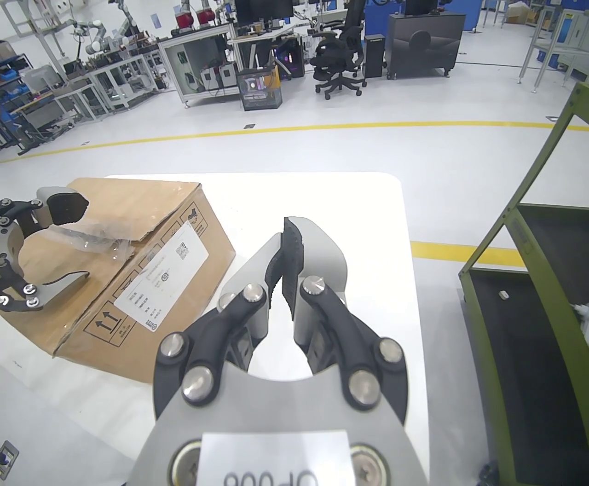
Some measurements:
What length does the white label near x=148, y=299 have?
0.126 m
What is the depth value of the box near x=166, y=222?
0.270 m
the depth at the white label near x=148, y=299?
0.257 m
